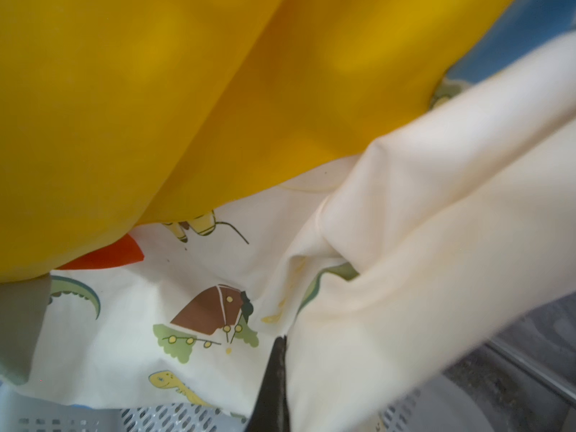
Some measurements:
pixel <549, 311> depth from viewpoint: 26.8cm
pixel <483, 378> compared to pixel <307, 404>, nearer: pixel <307, 404>
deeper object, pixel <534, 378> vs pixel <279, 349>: pixel <534, 378>
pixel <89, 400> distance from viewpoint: 17.8cm
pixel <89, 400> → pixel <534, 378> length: 37.2cm
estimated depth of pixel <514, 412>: 21.9cm
